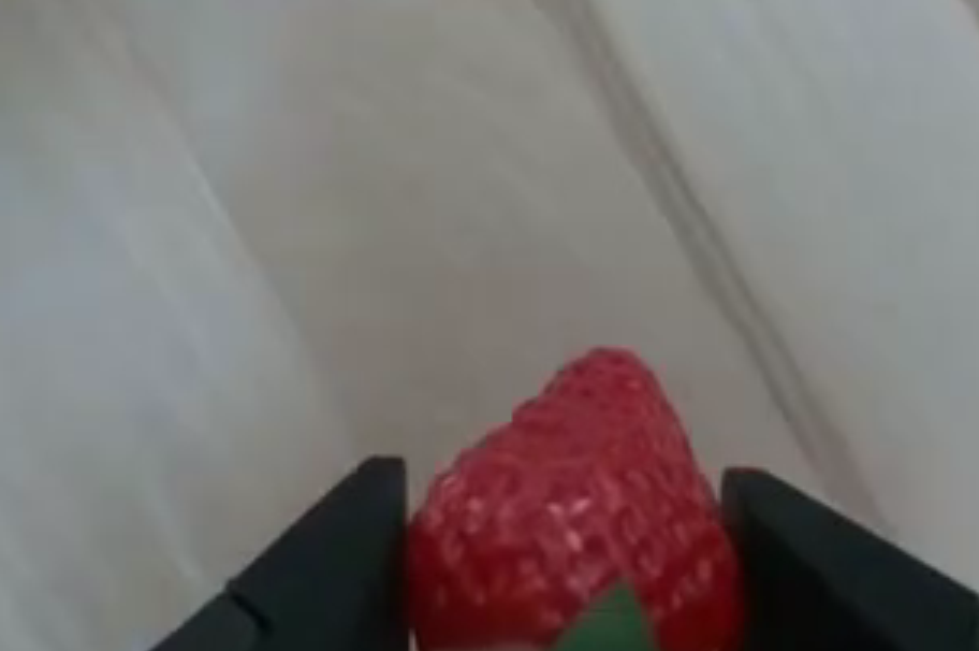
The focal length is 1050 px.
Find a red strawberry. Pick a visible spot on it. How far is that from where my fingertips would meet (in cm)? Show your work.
Where the fingertips would meet: at (591, 524), depth ≈ 11.0 cm
Red strawberry: at (568, 510), depth ≈ 8.8 cm
Forward = object depth − fingertip depth = 8.8 − 11.0 = -2.2 cm
Right of the fingertips ≈ -0.4 cm
Down from the fingertips ≈ -0.5 cm
Total distance = √(forward² + right² + down²) = √((-2.2)² + (-0.4)² + (-0.5)²) = 2.3 cm
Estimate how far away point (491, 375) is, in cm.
12.9
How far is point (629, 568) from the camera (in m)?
0.086
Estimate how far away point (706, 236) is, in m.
0.130
